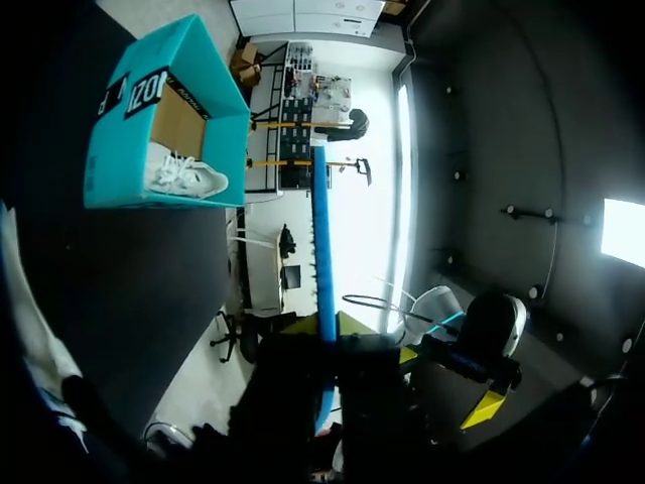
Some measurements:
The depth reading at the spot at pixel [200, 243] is fifty-six centimetres.
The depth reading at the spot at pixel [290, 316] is two hundred thirty-five centimetres.
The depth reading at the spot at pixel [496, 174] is two hundred four centimetres.
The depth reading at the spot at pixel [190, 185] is thirty-four centimetres.
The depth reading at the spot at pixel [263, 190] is two hundred seventy-eight centimetres.
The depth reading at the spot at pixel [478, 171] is two hundred thirty-seven centimetres.
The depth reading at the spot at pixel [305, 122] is two hundred thirty-one centimetres.
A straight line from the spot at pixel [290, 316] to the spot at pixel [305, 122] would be two hundred thirty-three centimetres long.
